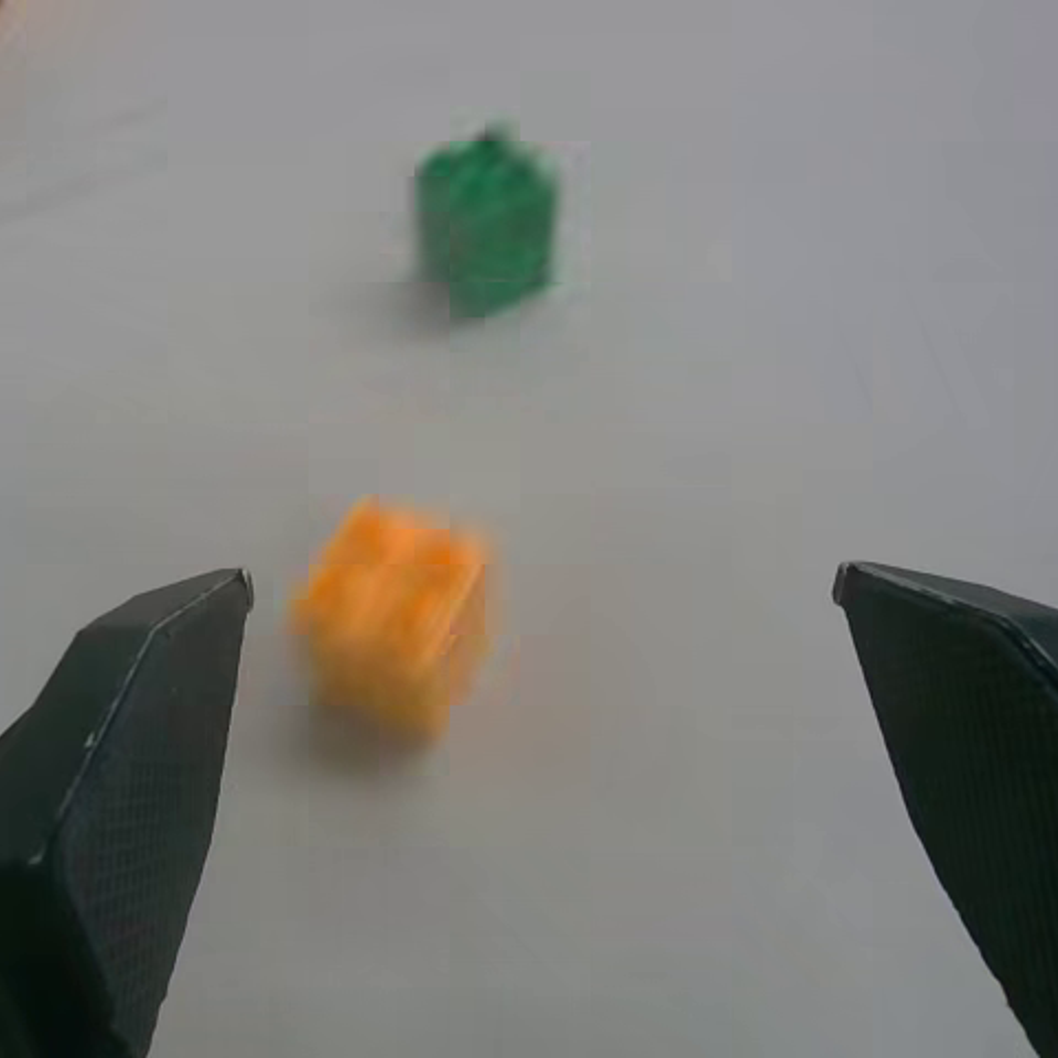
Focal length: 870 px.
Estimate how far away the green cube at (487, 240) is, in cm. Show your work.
Physical span ≈ 5.4 cm
Edge pixels: (487, 131), (487, 316)
Span in pixels = 316 - 131 = 185 px
Depth = focal length · physical span / span in pixels = 870 · 5.4 / 185 = 25.4 cm
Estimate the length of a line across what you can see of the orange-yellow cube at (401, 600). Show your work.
Physical span ≈ 4.5 cm
Edge pixels: (350, 706), (440, 522)
Span in pixels = √((440 - 350)² + (706 - 522)²) = 205 px
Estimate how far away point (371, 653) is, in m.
0.168
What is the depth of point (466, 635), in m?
0.183
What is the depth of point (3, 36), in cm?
41.3
